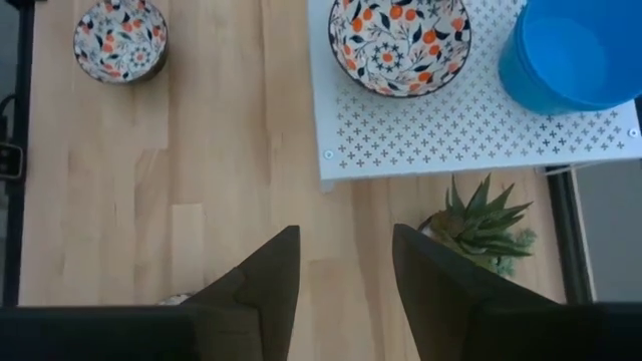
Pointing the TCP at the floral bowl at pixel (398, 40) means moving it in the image up.
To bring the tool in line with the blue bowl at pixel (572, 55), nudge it right.
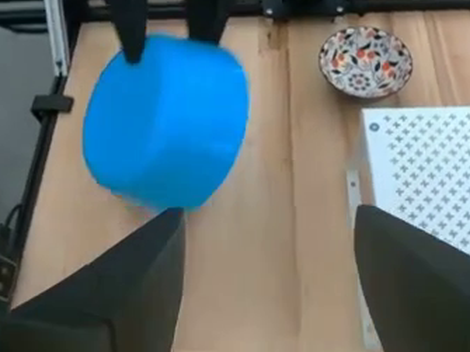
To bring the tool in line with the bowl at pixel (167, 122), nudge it left.
